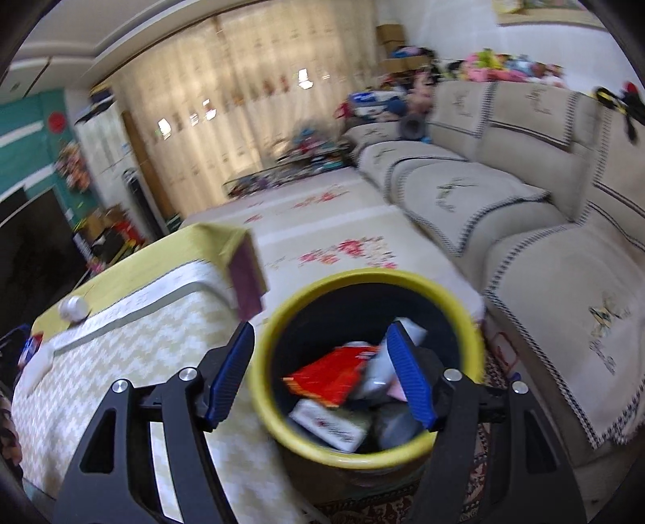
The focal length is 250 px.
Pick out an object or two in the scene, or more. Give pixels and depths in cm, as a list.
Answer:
- beige sectional sofa (464, 194): 81.0 cm
- round yellow-rimmed dark waste bin (266, 335): 26.3 cm
- white packet (329, 427): 21.1 cm
- red flat carton (327, 375): 25.9 cm

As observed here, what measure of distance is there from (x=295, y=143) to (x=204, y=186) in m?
1.139

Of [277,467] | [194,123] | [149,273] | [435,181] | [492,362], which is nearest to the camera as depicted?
[277,467]

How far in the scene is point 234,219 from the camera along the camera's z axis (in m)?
1.921

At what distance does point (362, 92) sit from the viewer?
1778 mm

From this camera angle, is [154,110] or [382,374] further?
[154,110]

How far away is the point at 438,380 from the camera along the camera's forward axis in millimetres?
70

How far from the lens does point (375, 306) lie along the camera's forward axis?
318mm

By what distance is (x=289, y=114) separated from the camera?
2.324 meters

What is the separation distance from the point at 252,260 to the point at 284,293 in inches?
19.78

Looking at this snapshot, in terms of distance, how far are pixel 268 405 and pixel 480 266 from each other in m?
0.795

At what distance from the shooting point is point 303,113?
2330 mm

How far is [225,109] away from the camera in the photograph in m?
2.158

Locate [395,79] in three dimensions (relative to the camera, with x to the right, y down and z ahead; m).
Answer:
(0.748, -1.835, 1.876)

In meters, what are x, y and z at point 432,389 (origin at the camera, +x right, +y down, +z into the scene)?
(0.037, 0.041, 0.067)

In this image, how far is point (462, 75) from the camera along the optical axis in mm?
1188

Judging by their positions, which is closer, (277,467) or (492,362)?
(277,467)

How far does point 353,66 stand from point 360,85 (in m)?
0.237
